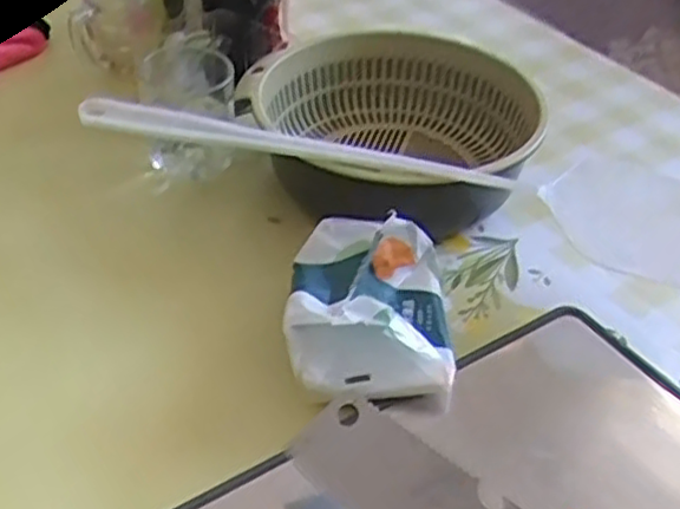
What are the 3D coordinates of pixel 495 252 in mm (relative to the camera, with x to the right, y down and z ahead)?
(115, -2, 594)

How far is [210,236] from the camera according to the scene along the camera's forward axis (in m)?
0.613

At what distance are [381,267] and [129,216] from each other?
0.708ft

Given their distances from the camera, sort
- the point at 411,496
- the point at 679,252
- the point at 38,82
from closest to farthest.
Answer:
the point at 411,496 < the point at 679,252 < the point at 38,82

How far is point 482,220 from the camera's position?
2.029 feet

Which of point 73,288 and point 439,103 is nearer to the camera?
point 73,288

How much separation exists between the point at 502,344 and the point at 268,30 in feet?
1.166

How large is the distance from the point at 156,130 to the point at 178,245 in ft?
0.289

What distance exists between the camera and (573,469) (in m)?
0.459

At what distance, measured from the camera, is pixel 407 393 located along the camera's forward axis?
472 millimetres

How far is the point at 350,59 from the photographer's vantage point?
708 millimetres

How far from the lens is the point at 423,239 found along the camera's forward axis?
1.741 ft

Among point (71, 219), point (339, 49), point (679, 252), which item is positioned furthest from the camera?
point (339, 49)

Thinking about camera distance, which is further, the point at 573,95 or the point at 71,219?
the point at 573,95

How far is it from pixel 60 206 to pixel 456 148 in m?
0.331

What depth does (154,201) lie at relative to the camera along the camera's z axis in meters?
0.634

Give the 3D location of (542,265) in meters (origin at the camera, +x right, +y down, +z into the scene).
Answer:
(0.153, 0.008, 0.603)

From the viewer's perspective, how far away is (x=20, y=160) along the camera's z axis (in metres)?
0.673

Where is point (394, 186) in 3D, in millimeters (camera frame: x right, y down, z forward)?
(39, -49, 570)

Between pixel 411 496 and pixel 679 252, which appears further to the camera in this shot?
pixel 679 252

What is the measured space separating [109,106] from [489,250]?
295 millimetres

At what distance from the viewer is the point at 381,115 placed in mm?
750

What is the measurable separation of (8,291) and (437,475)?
1.068 feet
